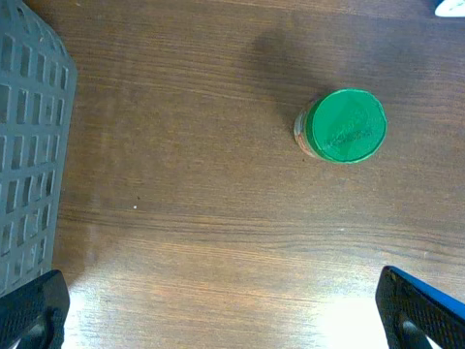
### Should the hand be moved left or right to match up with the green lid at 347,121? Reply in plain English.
It's right for the green lid at 347,121.

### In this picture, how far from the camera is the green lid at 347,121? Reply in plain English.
Approximately 0.276 m.

